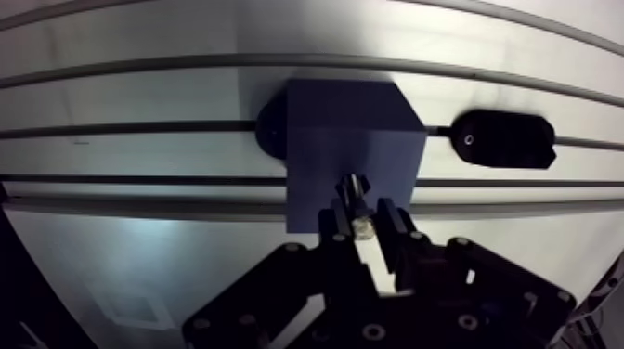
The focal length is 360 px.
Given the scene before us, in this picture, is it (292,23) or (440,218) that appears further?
(440,218)

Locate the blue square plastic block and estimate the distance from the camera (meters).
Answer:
(335, 121), 0.184 meters

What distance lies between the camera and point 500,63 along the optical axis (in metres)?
0.224

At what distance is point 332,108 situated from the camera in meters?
0.196

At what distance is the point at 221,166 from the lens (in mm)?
275

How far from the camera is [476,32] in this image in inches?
8.31

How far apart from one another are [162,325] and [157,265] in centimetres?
12.7

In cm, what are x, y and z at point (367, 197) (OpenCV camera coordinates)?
(4.0, 1.1, 20.5)

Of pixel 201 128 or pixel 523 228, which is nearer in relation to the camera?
pixel 201 128

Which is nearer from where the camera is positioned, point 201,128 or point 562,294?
point 562,294

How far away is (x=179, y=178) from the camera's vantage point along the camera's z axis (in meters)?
0.285

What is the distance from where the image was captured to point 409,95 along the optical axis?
0.242 metres

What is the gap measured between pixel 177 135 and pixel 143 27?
0.281 ft

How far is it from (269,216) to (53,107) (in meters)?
0.206

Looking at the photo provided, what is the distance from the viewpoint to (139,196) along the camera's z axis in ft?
0.957

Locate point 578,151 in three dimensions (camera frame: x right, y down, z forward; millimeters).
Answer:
(275, -26, 271)

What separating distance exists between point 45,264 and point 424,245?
411 millimetres

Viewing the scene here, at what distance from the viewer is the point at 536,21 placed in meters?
0.207
